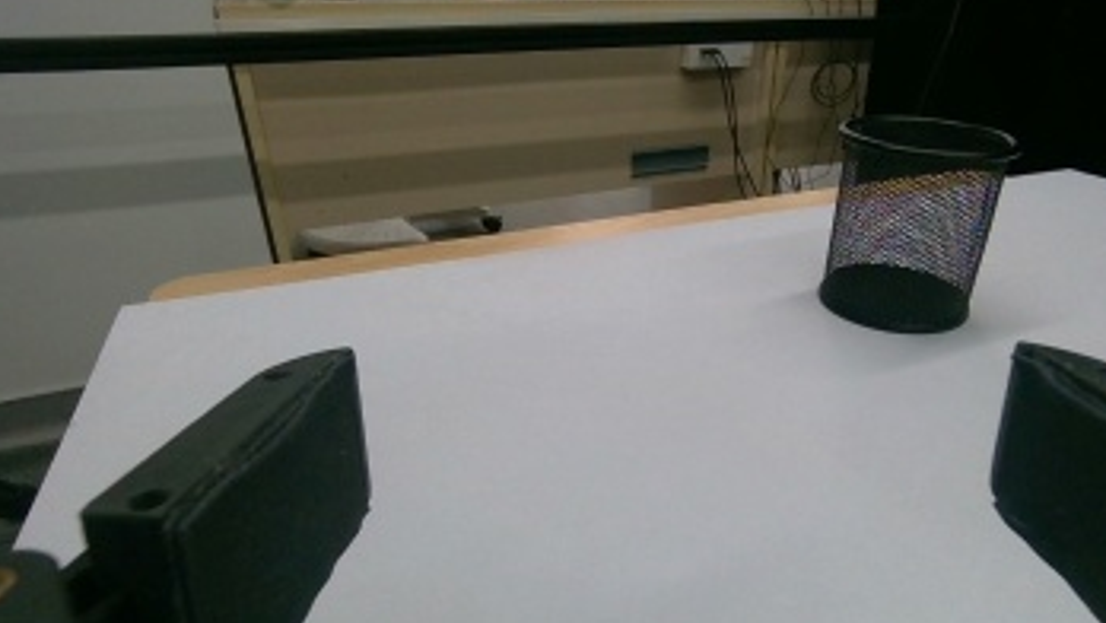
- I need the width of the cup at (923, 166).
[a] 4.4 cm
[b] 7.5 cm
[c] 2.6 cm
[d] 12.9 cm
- b
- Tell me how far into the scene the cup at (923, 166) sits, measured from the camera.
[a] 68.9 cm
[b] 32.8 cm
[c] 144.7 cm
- b
